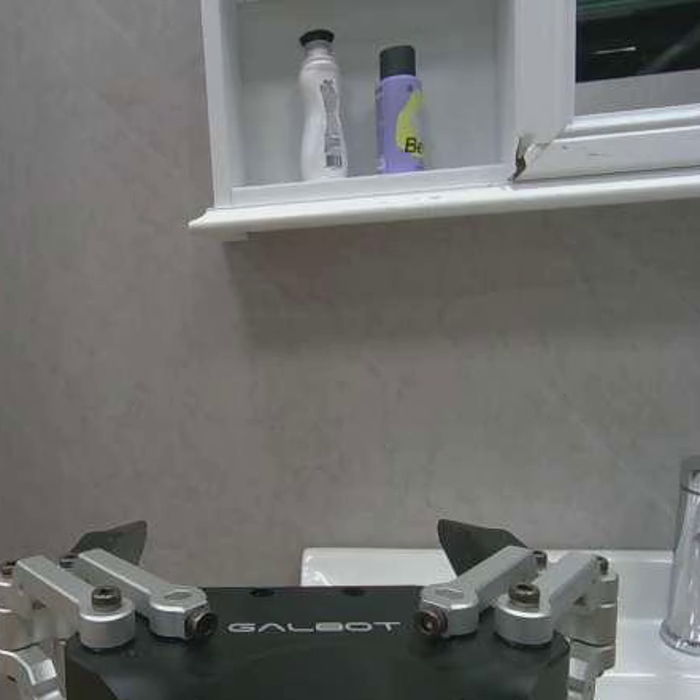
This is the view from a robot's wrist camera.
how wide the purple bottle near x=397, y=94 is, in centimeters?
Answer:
The true width of the purple bottle near x=397, y=94 is 4 cm.
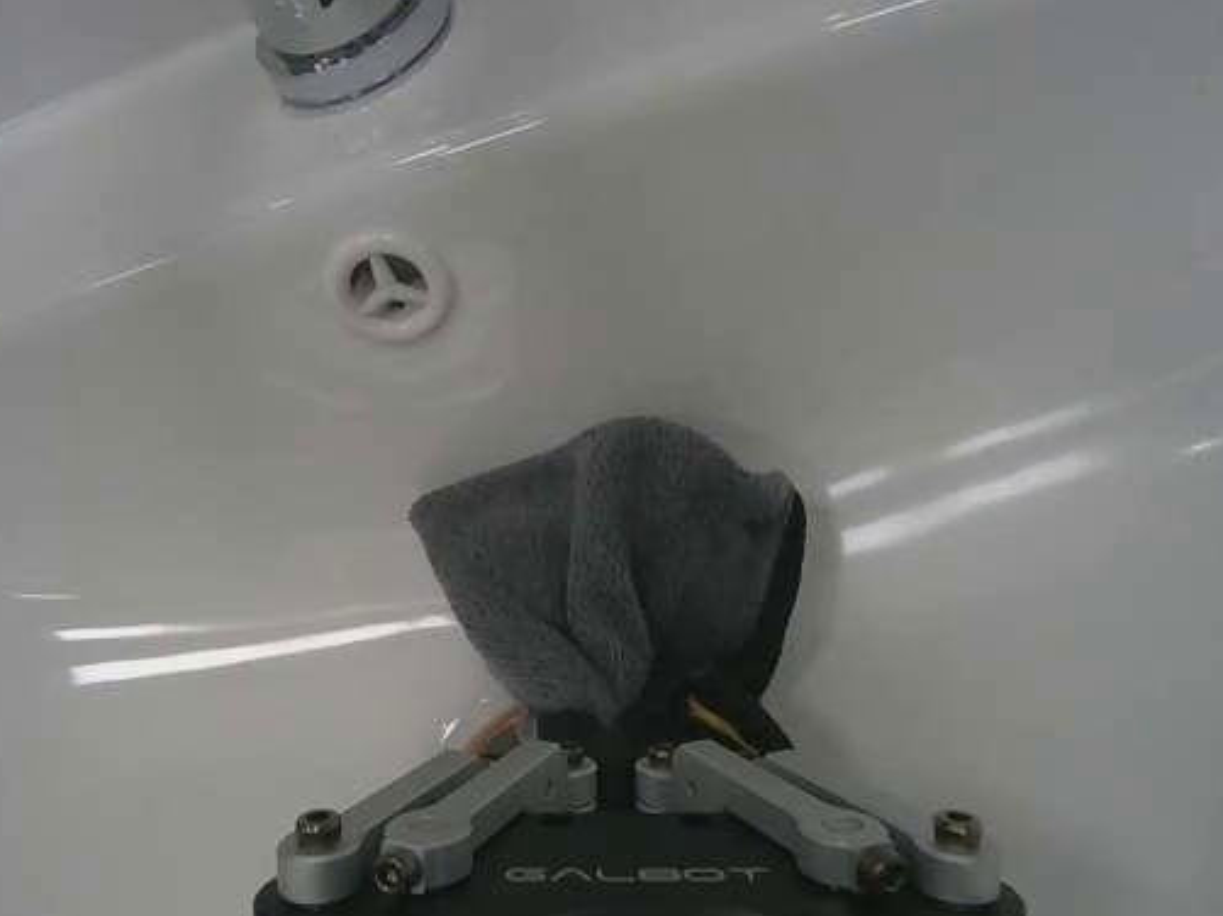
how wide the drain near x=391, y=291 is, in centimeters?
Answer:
The true width of the drain near x=391, y=291 is 3 cm.
